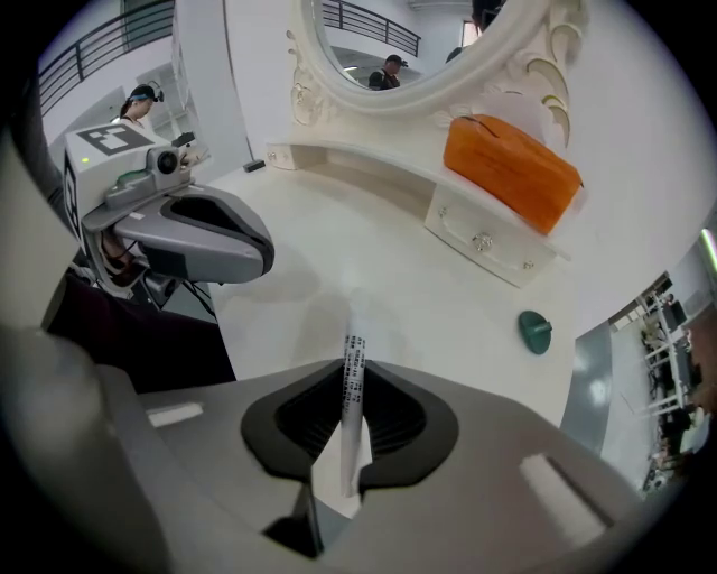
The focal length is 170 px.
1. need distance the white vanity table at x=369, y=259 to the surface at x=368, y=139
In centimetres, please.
They're about 31.4 centimetres apart.
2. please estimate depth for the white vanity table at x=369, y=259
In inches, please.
The camera is 8.3 inches from the white vanity table at x=369, y=259.
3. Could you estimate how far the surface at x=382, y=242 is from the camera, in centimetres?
Roughly 23.0 centimetres from the viewpoint.
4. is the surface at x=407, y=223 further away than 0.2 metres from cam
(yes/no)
yes
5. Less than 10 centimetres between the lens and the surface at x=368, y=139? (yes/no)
no
